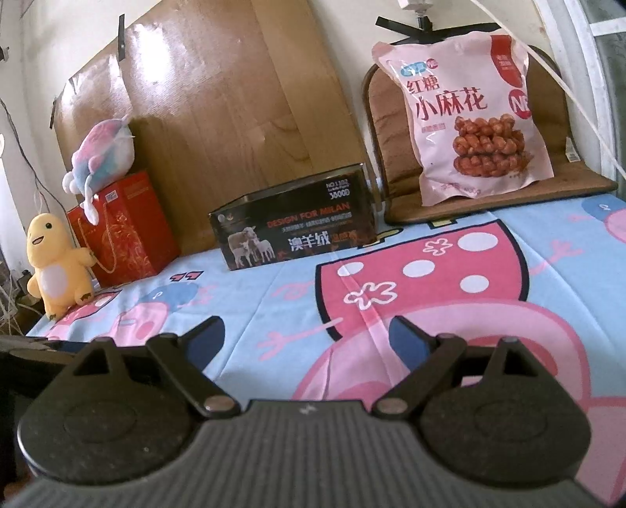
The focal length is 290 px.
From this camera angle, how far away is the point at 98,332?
326 millimetres

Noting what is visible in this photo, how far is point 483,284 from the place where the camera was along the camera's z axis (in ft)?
0.601

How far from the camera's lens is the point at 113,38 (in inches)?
16.34

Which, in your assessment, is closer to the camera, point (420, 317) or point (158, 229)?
point (420, 317)

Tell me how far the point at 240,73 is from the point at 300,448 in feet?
1.659

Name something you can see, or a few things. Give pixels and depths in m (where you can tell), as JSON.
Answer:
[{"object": "pink snack bag", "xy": [473, 117], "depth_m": 0.286}, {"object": "brown cushion", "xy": [579, 180]}]

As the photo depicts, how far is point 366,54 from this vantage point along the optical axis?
14.83 inches

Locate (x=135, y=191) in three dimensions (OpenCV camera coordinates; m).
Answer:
(-0.324, -0.114, 0.484)

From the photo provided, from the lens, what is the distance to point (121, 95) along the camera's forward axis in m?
0.473

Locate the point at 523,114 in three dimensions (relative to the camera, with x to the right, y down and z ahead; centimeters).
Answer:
(27.8, -17.4, 26.3)

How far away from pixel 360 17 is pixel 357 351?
0.472m

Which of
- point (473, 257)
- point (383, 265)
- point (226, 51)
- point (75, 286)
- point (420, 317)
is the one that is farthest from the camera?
point (75, 286)

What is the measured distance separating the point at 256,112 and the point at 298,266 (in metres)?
0.281

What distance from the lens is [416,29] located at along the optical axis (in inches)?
13.07

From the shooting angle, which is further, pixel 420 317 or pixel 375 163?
pixel 375 163

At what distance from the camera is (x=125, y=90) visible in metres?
0.467

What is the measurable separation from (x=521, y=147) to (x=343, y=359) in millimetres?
344

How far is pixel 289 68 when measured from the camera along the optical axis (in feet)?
1.288
